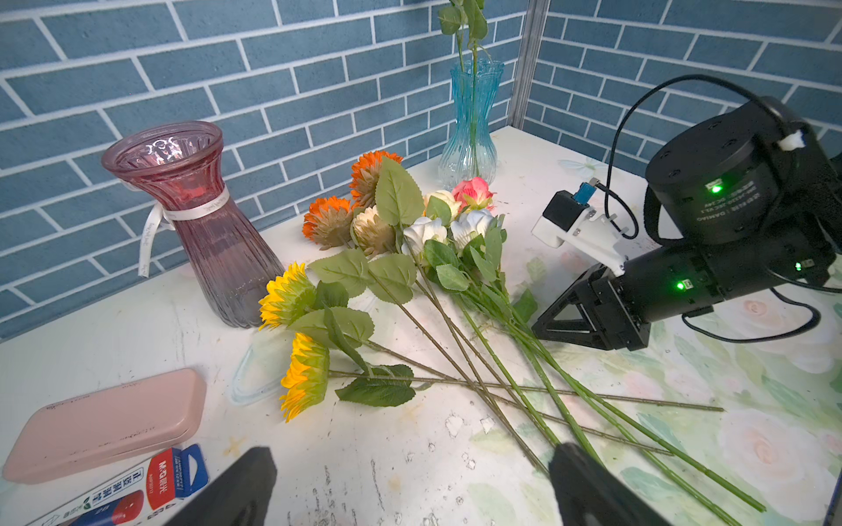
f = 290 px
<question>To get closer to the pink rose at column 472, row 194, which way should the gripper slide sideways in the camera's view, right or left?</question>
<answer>Right</answer>
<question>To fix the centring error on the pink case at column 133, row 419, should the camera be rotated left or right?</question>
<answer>Left</answer>
